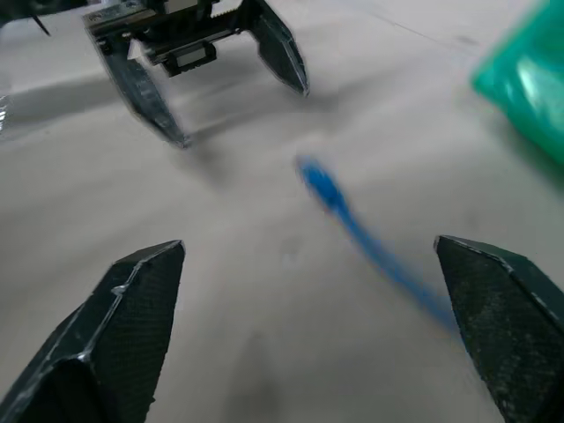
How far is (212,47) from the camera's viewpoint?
217 mm

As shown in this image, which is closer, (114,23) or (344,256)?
(344,256)

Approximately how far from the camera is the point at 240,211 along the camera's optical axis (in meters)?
0.171

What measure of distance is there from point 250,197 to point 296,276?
0.053 metres

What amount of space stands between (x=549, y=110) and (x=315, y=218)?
12.0cm

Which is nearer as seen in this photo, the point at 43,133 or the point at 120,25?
the point at 120,25

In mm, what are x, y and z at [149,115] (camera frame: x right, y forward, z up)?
(-64, 173, 48)

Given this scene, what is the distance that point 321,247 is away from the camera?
5.94 inches

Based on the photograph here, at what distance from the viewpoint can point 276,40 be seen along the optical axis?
0.682ft

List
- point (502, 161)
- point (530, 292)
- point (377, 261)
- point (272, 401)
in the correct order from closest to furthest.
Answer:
point (530, 292) < point (272, 401) < point (377, 261) < point (502, 161)

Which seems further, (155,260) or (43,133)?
(43,133)

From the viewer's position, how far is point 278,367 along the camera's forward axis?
0.381 feet

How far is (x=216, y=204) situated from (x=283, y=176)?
38 millimetres

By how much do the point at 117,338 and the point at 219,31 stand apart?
0.202 metres

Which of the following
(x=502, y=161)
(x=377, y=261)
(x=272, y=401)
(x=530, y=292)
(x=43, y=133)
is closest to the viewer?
(x=530, y=292)

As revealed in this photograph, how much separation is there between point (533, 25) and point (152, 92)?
19.5 centimetres

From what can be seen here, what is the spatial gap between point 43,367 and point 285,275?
9.6 centimetres

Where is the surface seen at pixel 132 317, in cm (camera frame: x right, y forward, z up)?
(-2.9, 6.9, -2.1)

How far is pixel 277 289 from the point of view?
13.8 cm

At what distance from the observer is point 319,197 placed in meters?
0.171

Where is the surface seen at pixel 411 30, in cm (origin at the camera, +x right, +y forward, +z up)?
(11.6, 29.8, 15.7)

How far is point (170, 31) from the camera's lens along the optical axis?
199 mm

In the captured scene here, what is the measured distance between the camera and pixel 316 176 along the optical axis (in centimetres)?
18.0
